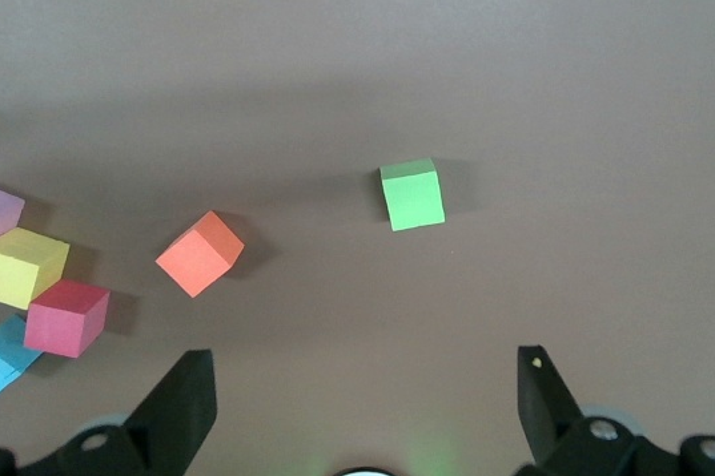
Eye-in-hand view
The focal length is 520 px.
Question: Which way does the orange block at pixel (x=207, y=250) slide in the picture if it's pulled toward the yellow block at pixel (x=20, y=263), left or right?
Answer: Left

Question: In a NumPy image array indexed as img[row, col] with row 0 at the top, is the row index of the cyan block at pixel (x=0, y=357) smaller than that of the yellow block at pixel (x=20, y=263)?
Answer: No

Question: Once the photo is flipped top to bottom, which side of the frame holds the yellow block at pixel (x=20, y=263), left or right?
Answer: Left

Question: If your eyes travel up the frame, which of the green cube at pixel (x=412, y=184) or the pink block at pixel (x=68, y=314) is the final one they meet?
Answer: The green cube

